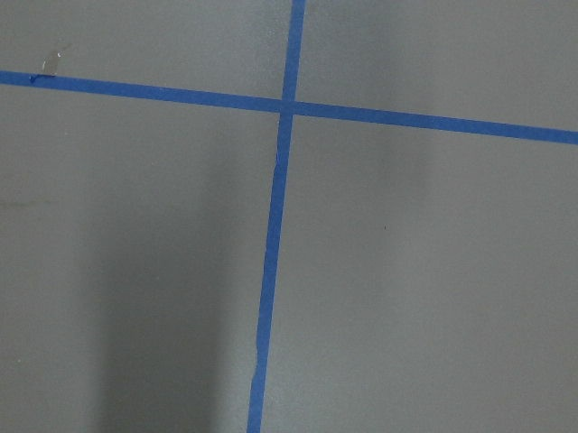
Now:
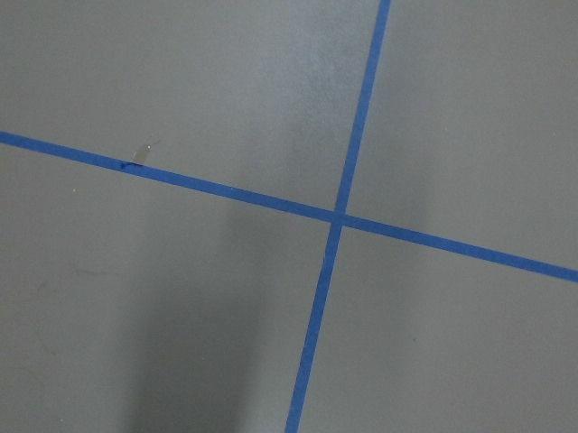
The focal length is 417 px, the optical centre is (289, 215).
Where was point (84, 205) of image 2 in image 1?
out of view
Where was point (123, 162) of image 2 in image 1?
[31, 76]
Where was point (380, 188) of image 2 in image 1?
[331, 66]
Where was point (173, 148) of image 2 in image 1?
[87, 51]
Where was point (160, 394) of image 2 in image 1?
[119, 321]
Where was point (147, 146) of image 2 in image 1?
[56, 53]
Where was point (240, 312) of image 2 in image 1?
[192, 224]
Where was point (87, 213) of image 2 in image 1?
[3, 139]
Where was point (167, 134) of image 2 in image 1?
[77, 36]
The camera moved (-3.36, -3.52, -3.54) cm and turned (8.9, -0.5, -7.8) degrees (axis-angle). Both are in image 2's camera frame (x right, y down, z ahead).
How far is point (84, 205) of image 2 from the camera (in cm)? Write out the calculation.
Match in image 1: out of view, so can't triangulate
Depth ≈ 36.3 cm
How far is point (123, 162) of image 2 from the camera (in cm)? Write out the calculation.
Match in image 1: (31, 76)
Lens distortion: small
Corrected for the turn = (31, 76) rotated by (-8.9, 0.5, 7.8) degrees = (63, 114)
Parallax in x = 63 - 123 = -60 px
Pixels from centre = 63 - 289 = -226 px
Depth = (focal length × move right - pixels from centre × move ahead) / parallax = (417 × (-3.36) - (-226) × (-3.54)) / (-60) = (-1401.12 - 800.04) / (-60) = -2201.16 / (-60) = 36.7 cm
